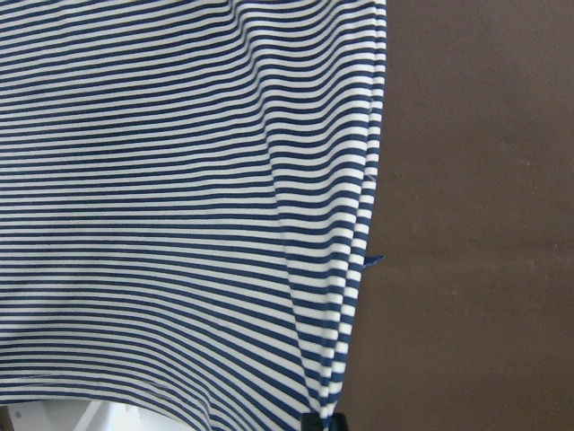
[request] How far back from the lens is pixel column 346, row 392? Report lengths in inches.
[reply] 11.5in
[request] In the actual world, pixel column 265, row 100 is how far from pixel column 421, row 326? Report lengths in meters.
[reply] 0.176m
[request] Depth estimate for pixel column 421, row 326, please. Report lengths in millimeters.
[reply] 273mm
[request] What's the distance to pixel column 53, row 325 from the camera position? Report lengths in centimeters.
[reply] 22.8cm
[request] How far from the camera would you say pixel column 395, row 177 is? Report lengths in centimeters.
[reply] 26.3cm
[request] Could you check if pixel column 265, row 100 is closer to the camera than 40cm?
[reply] yes
